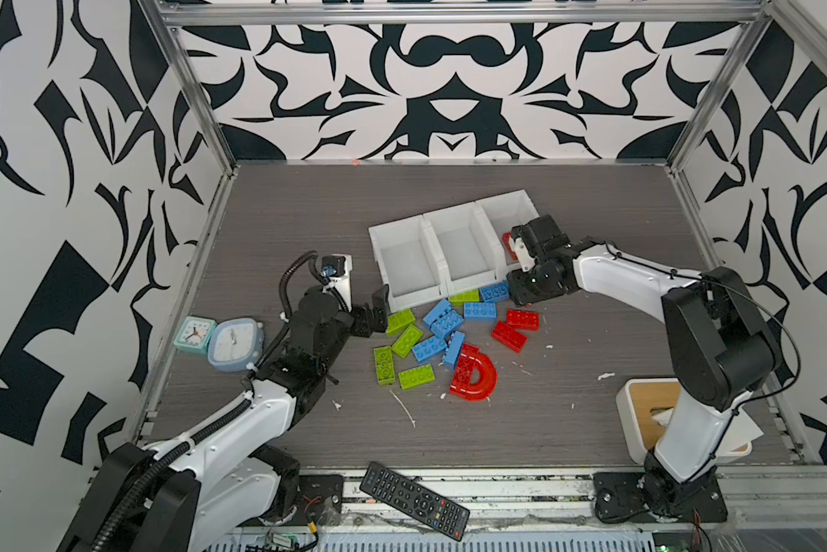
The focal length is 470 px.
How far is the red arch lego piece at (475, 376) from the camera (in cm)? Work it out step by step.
Edge pixels: (468, 400), (482, 352)
Physical size ≈ 9.1 cm
Size in pixels = √((482 − 468)² + (400 − 352)²) = 50 px
Distance from the camera = focal length × physical size / size in pixels = 470 × 9.1 / 50 = 85.5 cm
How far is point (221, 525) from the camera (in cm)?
55.0
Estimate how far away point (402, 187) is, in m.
1.251
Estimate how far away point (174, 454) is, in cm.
45.7
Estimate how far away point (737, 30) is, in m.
1.001
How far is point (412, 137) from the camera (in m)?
1.233
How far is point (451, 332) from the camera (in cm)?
91.0
